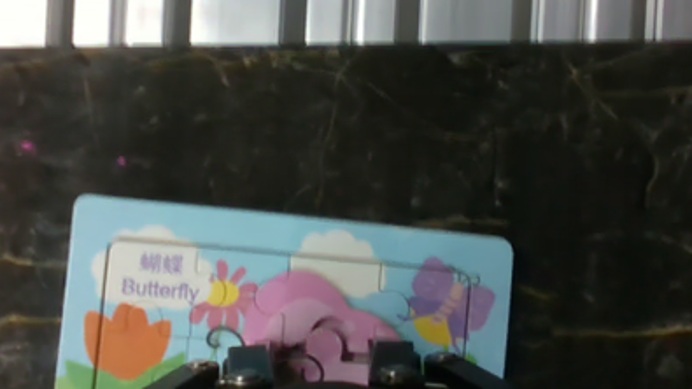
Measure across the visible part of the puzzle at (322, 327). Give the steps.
Physical span ≈ 14.7 cm
Edges: (65, 303), (504, 345)
Span in the image = √((504 - 65)² + (345 - 303)²) = 441 px
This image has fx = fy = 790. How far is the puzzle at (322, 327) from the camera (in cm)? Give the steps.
Distance = focal length × physical span / span in the image = 790 × 14.7 / 441 = 26.3 cm
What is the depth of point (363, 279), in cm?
26.5
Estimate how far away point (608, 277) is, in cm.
26.9
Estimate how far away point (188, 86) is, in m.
0.270
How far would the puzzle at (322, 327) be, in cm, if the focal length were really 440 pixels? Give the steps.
Distance = focal length × physical span / span in the image = 440 × 14.7 / 441 = 14.7 cm
